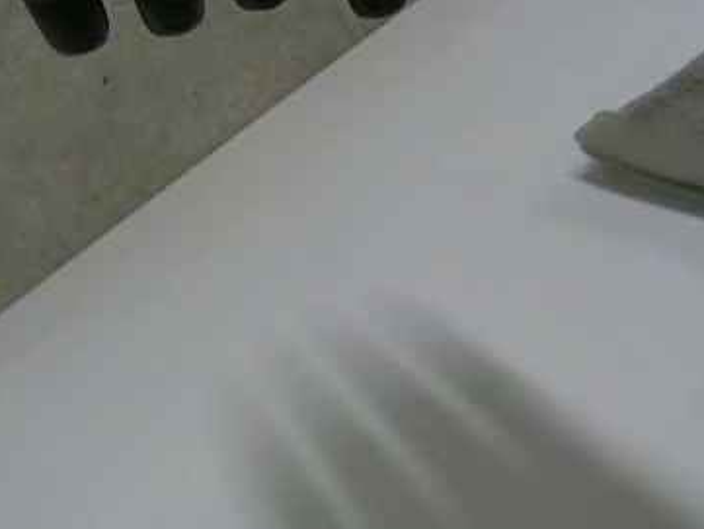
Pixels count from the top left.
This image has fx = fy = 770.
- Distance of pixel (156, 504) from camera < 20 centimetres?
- No.
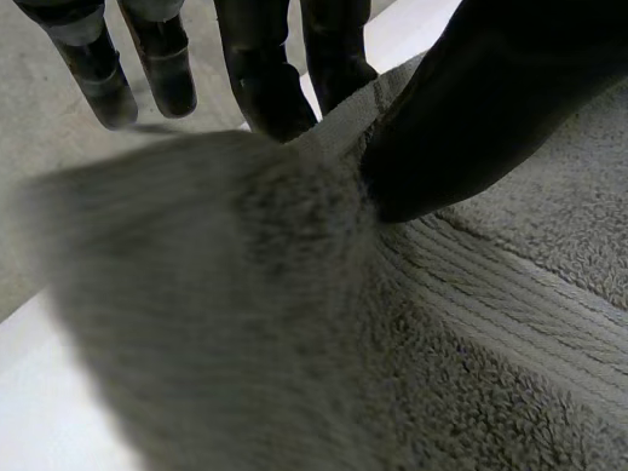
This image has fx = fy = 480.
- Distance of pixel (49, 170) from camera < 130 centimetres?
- Yes.
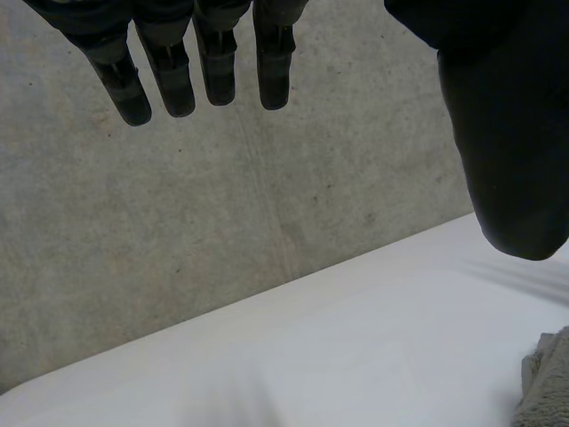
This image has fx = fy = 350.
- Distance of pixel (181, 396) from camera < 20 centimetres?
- No.
